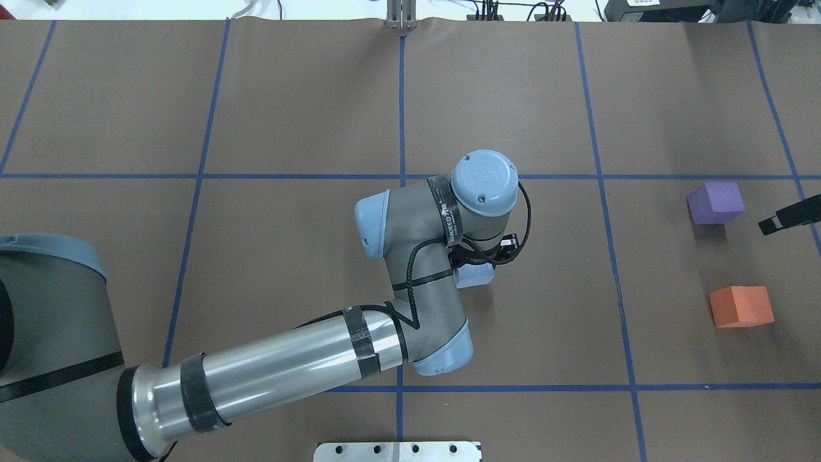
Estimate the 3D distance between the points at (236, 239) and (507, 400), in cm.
57.0
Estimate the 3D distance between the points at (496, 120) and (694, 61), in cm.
48.8
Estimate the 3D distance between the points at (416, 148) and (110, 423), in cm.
68.2
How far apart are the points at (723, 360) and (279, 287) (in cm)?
79.9
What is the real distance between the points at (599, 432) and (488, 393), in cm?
18.9
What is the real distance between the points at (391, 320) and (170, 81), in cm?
81.4
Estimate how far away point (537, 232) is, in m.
0.861
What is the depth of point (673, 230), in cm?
86.2
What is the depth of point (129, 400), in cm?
42.4
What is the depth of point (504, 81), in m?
0.983
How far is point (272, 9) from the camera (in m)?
1.195
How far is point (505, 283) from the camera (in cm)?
82.4
